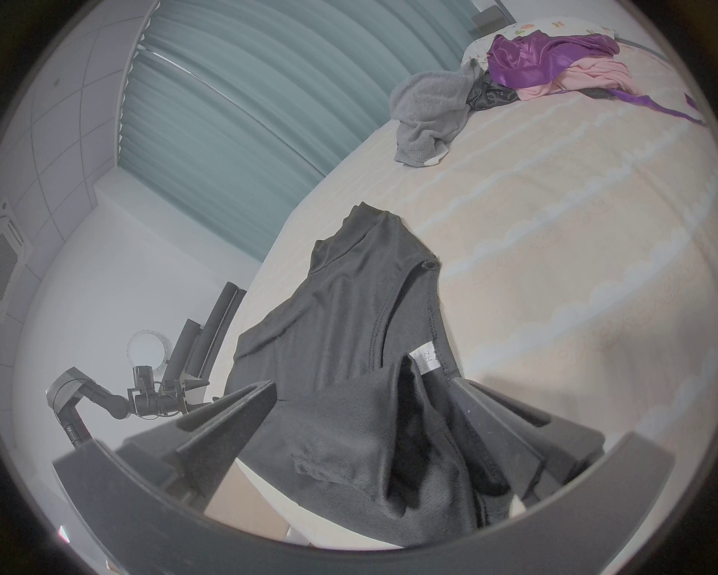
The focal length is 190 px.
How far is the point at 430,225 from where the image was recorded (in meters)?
0.203

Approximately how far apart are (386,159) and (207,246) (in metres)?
2.528

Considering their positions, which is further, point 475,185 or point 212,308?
point 212,308

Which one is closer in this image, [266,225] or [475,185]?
[475,185]

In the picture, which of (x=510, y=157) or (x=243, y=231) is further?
(x=243, y=231)

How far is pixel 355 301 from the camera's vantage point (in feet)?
0.735

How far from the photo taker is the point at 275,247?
1040 mm

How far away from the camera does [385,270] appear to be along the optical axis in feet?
0.708

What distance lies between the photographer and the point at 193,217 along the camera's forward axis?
186.9 centimetres

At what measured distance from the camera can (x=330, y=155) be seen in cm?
133.7

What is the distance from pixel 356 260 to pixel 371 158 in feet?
1.594

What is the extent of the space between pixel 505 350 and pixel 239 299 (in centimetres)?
260.0

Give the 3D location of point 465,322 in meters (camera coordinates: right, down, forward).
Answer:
(0.077, 0.025, 0.128)

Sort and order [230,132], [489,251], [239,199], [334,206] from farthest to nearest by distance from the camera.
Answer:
[239,199]
[230,132]
[334,206]
[489,251]

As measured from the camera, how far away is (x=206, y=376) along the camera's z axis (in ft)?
5.336

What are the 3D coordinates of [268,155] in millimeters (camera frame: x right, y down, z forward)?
(-758, -1110, 1347)

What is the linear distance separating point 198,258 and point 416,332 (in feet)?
8.795

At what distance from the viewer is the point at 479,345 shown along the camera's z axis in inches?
4.41

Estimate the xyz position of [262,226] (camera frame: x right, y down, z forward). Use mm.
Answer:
(-1078, -685, 1996)

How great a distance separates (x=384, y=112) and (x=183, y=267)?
2.559 metres

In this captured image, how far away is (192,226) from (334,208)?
250.5 centimetres

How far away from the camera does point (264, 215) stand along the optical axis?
1.863 m

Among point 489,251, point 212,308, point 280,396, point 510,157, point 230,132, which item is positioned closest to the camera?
point 489,251
